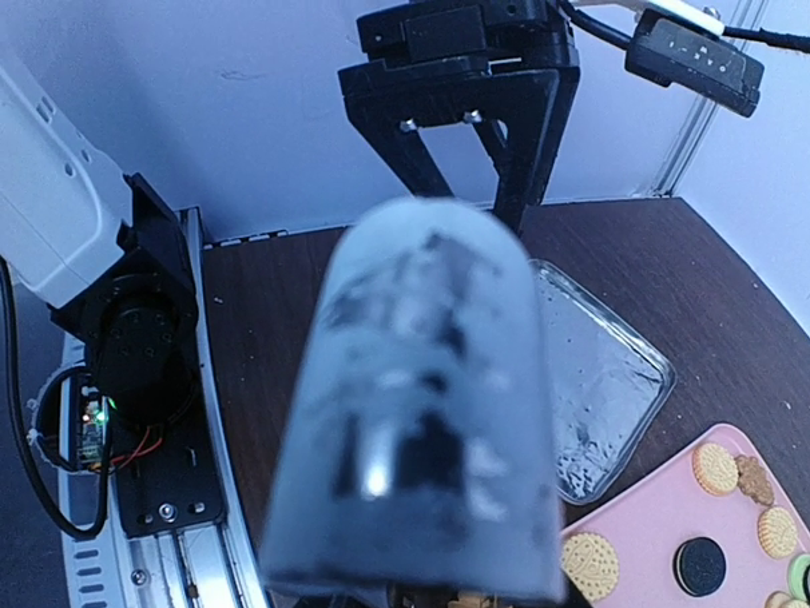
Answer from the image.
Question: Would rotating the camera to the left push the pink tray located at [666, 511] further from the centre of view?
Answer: yes

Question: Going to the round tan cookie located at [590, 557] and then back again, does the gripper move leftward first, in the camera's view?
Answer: no

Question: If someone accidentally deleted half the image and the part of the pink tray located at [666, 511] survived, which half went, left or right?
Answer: left

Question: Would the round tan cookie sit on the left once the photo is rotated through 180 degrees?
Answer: yes

